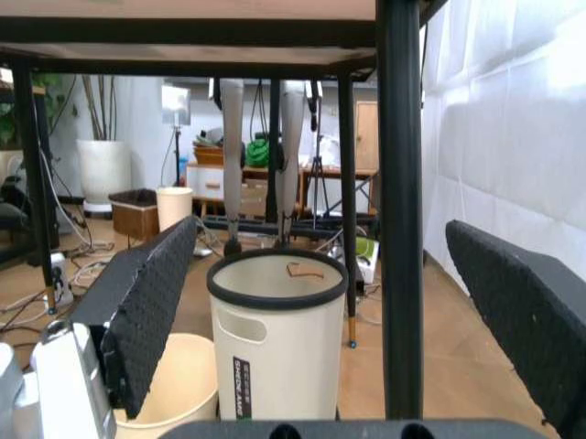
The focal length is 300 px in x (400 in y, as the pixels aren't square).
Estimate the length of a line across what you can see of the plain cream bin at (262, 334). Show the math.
Actual span ≈ 18.8 cm
Edge pixels: (213, 334), (341, 334)
Apparent span = 341 - 213 = 128 px
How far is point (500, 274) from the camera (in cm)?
8.9
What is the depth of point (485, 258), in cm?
9.3
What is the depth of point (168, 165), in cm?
277.8
